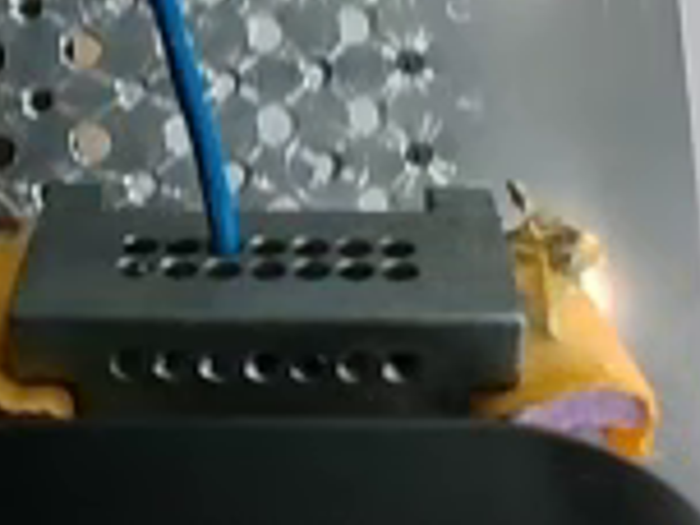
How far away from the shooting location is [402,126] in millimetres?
311

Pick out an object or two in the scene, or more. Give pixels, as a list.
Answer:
- black connector (260, 274)

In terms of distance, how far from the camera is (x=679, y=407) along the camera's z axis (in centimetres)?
32.4

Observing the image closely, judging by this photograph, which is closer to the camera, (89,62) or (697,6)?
(89,62)

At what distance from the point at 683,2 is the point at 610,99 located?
3.2 cm

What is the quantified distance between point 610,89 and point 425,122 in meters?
0.043

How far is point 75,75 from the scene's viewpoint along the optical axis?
0.300 metres

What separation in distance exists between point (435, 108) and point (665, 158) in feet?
0.179

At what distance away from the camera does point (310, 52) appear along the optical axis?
0.307m

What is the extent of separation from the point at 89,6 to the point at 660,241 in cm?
14.0

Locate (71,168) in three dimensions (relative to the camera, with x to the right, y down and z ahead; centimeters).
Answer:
(-6.1, -2.1, 30.1)

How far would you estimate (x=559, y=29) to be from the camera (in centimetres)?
31.6

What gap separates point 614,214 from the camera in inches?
12.59

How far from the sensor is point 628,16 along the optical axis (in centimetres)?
31.8

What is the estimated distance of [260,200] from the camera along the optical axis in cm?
30.8

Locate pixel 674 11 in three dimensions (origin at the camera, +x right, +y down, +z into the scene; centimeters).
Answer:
(7.4, -5.7, 31.9)
